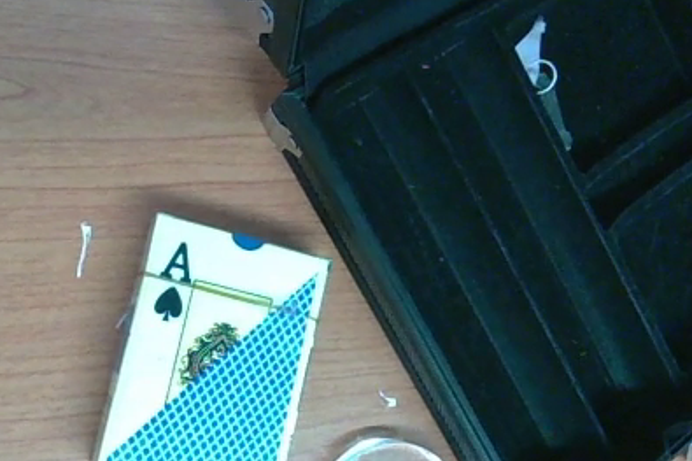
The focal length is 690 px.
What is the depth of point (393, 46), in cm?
24.4
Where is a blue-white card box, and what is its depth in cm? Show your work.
Location: (216, 377)
Edges: (124, 344), (301, 386)
Apparent size = √((301 − 124)² + (386 − 344)²) = 182 px
Actual size ≈ 6.3 cm
Depth = focal length × actual size / apparent size = 690 × 6.3 / 182 = 23.9 cm
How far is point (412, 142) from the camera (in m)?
0.264
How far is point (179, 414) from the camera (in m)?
0.230
